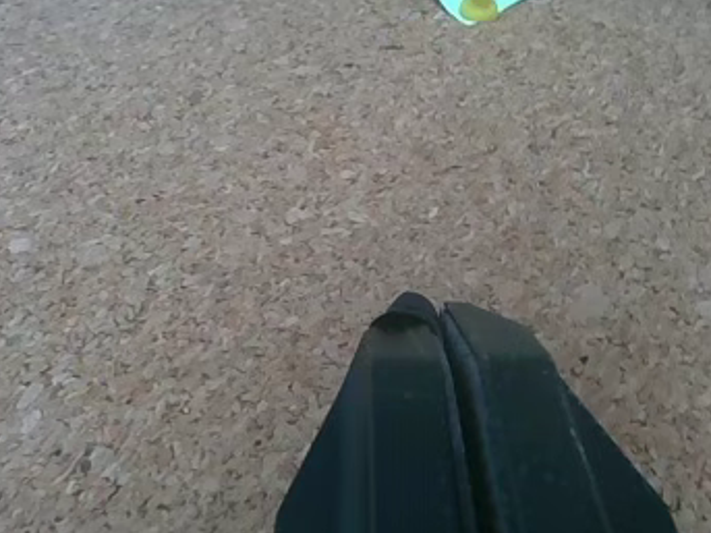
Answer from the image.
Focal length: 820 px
Which lies at the greater depth: the surface at <125, 187> or the surface at <701, 449>?
[a] the surface at <701, 449> [b] the surface at <125, 187>
[b] the surface at <125, 187>
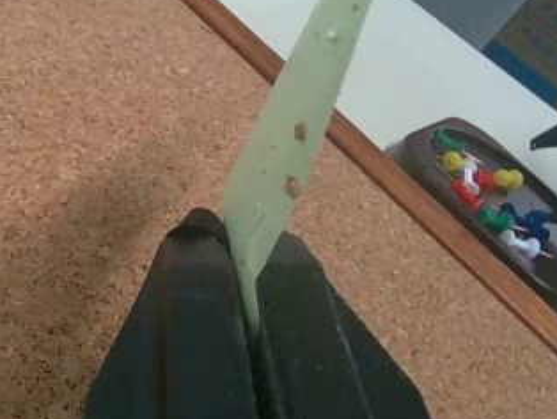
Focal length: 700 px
Which lies at the greater depth: the surface at <376, 412> or the surface at <463, 343>?
[a] the surface at <463, 343> [b] the surface at <376, 412>
[a] the surface at <463, 343>
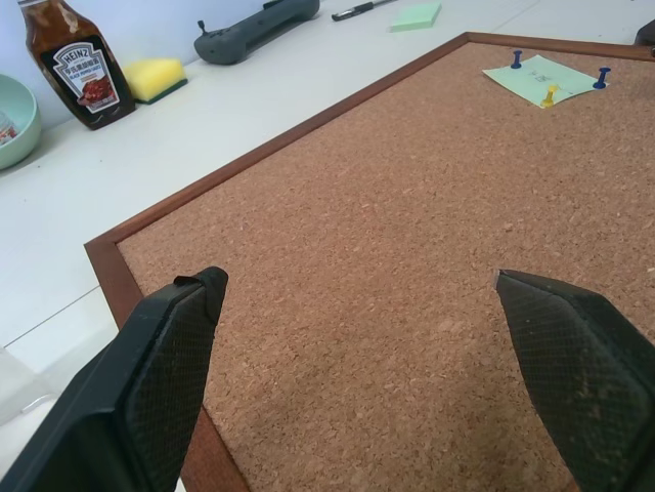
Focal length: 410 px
Which lies at the greater depth: the surface at <421, 120> or the surface at <447, 52>?
[a] the surface at <447, 52> [b] the surface at <421, 120>
[a] the surface at <447, 52>
